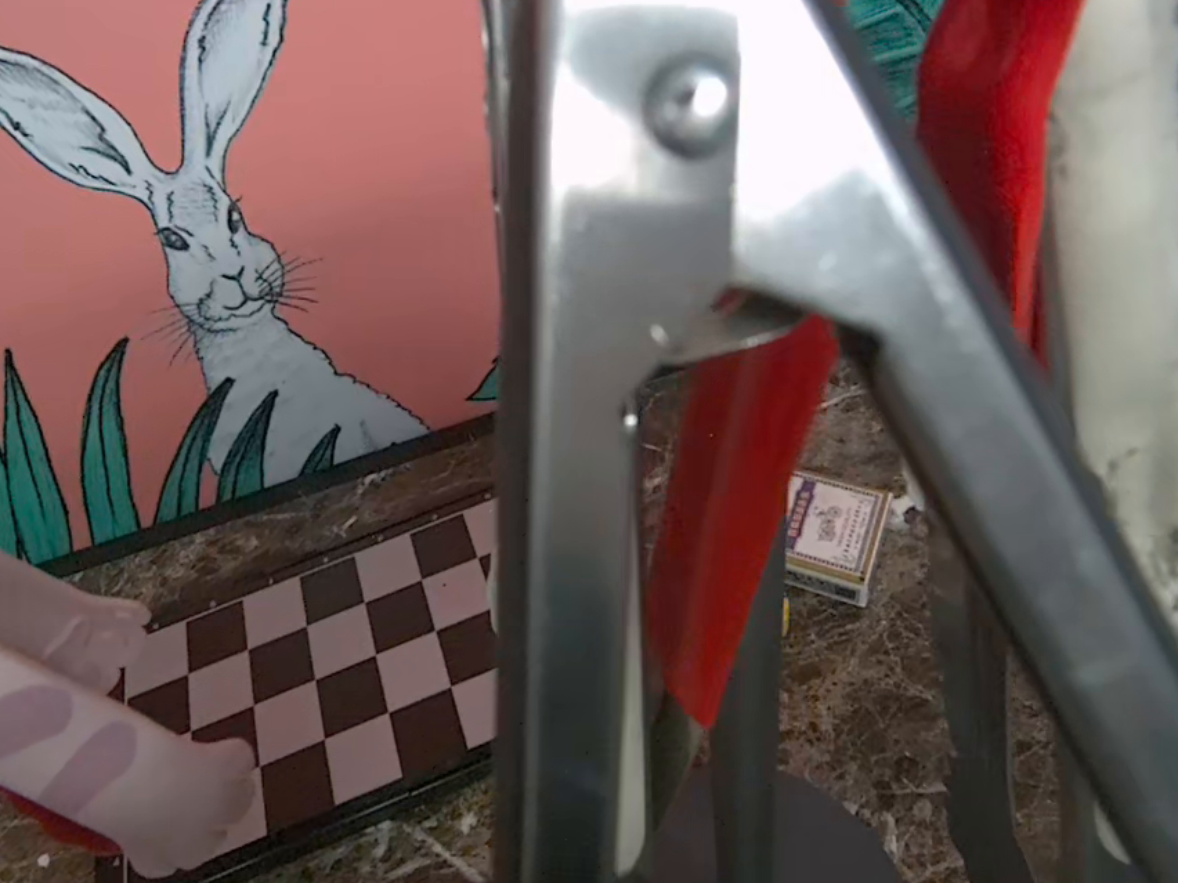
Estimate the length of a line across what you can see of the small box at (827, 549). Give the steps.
Real size ≈ 6.2 cm
Edge pixels: (818, 593), (842, 482)
Apparent size = sqrt((842 - 818)^2 + (593 - 482)^2) = 114 px
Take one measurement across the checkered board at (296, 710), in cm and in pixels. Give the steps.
Real size ≈ 13.2 cm
Edge pixels: (247, 596), (348, 830)
Apparent size = sqrt((348 - 247)^2 + (830 - 596)^2) = 255 px
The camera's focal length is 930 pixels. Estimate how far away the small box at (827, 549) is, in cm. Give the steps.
Distance = focal length * real size / apparent size = 930 * 6.2 / 114 = 50.6 cm
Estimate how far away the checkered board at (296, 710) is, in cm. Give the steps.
Distance = focal length * real size / apparent size = 930 * 13.2 / 255 = 48.1 cm
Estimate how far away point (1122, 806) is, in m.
0.067
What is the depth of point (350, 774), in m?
0.429
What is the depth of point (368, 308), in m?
0.581
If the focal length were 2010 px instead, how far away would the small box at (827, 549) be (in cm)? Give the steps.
Distance = focal length * real size / apparent size = 2010 * 6.2 / 114 = 109.3 cm
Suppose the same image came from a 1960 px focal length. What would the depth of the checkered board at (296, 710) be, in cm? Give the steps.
Distance = focal length * real size / apparent size = 1960 * 13.2 / 255 = 101.5 cm
